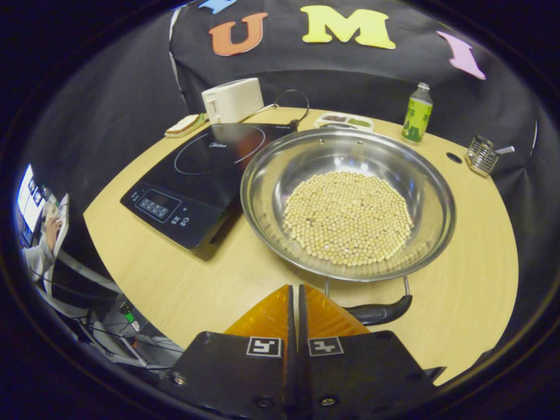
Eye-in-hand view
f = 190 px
In this image, which is closer: the pot near (347,205) or the toaster near (232,99)?
pot
So how far is the induction cooktop near (202,174) from the bottle near (417,120), in inches? Number only.
19.8
Find the depth of the bottle near (417,120). In inches, please. Number only.
12.7
Would the induction cooktop near (202,174) be more than 30 inches from the camera in this shot? Answer yes or no.
no
what is distance between the toaster near (232,99) and the pot near (347,205)
In inches, please. Number only.
19.9
What's the z-distance of point (217,262) from the camera, in inches? Number only.
9.2
Which of these is closer to the viewer: point (353,129) or point (154,169)?
point (353,129)
